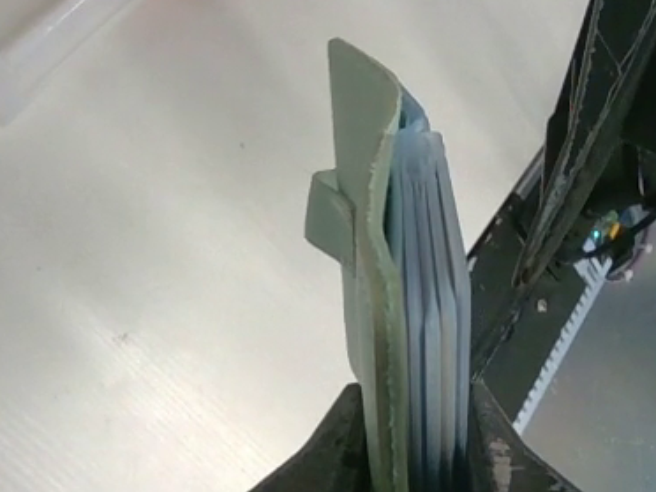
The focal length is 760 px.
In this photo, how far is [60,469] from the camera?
382mm

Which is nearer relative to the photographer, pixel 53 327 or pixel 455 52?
pixel 53 327

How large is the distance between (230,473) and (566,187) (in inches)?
11.98

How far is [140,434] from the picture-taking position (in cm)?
40.7

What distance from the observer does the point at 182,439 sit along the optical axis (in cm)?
41.9

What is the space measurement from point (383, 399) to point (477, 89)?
54.0cm

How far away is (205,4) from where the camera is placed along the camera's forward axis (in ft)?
1.548

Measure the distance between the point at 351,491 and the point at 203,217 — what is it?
0.367 m

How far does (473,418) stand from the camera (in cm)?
10.9

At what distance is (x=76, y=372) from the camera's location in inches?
15.51

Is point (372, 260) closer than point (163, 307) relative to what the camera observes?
Yes

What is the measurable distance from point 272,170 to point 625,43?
0.313 m

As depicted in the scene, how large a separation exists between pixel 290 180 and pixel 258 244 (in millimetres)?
48

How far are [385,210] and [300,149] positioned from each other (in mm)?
393

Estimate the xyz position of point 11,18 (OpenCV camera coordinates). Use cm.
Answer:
(-15.4, -11.1, 40.6)

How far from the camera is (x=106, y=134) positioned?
42.3 centimetres

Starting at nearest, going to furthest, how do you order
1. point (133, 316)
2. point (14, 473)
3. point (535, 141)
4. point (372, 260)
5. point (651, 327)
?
1. point (372, 260)
2. point (14, 473)
3. point (133, 316)
4. point (535, 141)
5. point (651, 327)

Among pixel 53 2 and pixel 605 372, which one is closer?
pixel 53 2

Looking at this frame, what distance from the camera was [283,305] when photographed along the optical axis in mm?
469

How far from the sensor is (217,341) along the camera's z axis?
0.441 m

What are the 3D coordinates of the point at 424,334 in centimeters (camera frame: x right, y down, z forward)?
(1.3, 1.2, 10.0)

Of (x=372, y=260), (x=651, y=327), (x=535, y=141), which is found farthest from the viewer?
(x=651, y=327)

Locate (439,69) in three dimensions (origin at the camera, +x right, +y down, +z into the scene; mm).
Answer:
(87, -134, 584)
